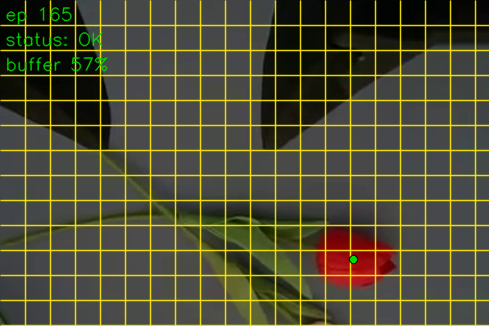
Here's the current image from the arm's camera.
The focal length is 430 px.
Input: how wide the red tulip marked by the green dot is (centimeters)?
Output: 4.5 centimetres.
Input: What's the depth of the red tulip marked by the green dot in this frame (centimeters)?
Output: 25.3 centimetres.
